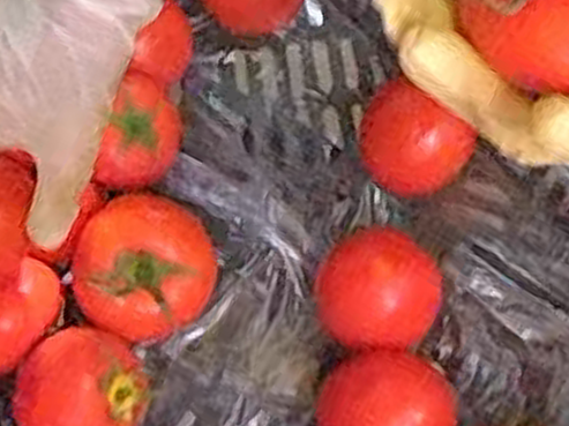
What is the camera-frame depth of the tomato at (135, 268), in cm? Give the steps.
Opposite edges: (144, 192), (144, 344)
Real span parallel to the image plane ≈ 7.8 cm
Apparent span = 344 - 192 = 152 px
Focal length ≈ 920 px
Depth = focal length * real span / apparent span = 920 * 7.8 / 152 = 47.2 cm
